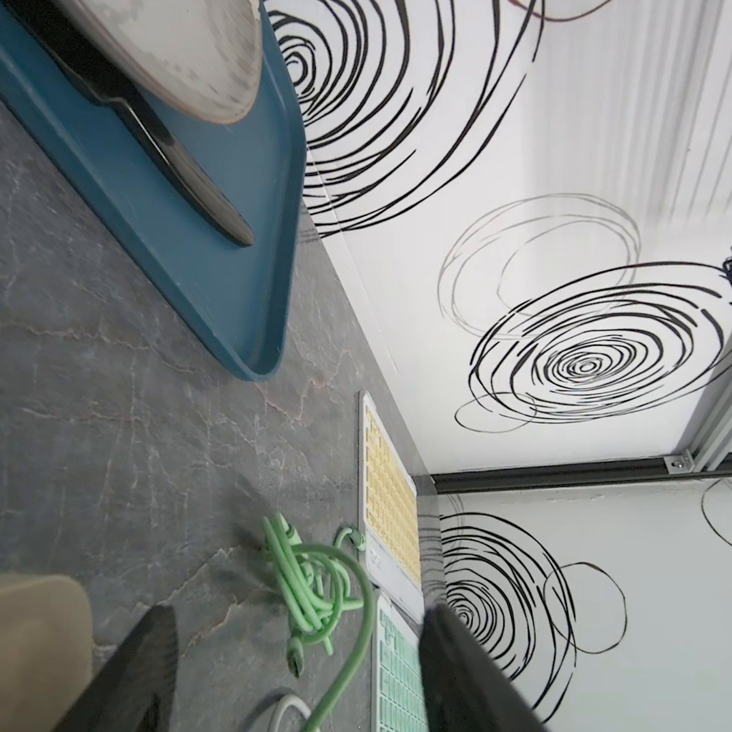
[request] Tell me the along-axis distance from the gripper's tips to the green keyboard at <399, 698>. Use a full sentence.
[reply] Along the gripper's pointing direction, the green keyboard at <399, 698> lies ahead of the fingertips by 16.7 centimetres.
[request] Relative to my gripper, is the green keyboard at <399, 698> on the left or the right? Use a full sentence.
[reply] The green keyboard at <399, 698> is positioned to the gripper's right.
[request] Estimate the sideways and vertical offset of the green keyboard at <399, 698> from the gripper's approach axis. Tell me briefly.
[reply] Move 8.0 centimetres to the right and 32.9 centimetres down.
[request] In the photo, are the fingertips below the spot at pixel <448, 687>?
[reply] No.
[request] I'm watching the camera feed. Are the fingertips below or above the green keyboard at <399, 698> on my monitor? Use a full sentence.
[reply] In the picture, the fingertips are above the green keyboard at <399, 698>.
